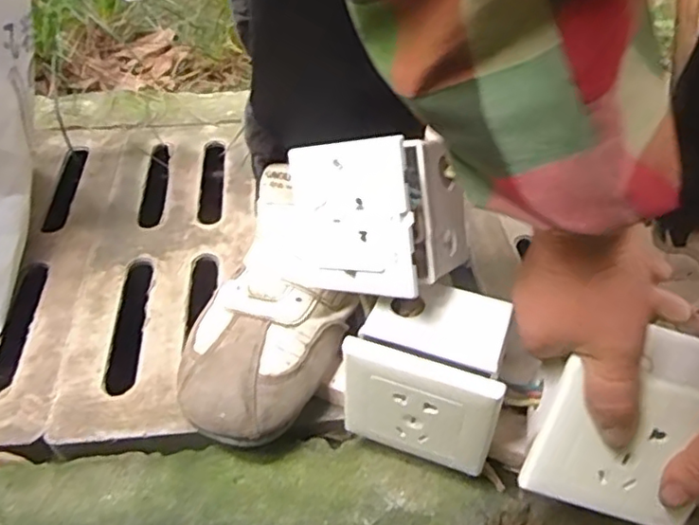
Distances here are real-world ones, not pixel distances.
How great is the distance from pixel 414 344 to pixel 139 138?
1.449 ft

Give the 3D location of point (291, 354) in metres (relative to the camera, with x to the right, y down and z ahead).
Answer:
(-0.036, 0.057, 0.389)

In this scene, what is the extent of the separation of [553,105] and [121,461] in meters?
0.333

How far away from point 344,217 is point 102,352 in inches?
9.01

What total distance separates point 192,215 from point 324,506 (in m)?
0.297

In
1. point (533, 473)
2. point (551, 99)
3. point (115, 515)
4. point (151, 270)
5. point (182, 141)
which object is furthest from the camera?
point (182, 141)

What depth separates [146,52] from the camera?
83.6 cm

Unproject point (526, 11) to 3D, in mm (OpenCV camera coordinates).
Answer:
(62, -88, 219)

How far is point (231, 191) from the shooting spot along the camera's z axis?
592 millimetres

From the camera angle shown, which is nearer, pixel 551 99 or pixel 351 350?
pixel 551 99

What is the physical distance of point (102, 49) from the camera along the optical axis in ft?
2.648

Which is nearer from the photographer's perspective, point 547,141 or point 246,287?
point 547,141

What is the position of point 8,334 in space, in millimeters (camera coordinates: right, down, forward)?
(-254, 54, 468)

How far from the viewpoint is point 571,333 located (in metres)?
0.295

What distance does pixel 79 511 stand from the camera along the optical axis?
0.373 m

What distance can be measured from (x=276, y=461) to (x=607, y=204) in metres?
0.263

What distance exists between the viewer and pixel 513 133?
22.6 centimetres

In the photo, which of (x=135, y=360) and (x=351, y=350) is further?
(x=135, y=360)

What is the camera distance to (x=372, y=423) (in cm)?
36.9

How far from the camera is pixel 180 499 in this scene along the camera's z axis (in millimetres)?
379

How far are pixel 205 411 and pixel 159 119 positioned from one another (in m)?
0.423

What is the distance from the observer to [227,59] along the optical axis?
82.4 cm

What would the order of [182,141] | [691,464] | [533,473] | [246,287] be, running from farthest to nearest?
[182,141]
[246,287]
[533,473]
[691,464]
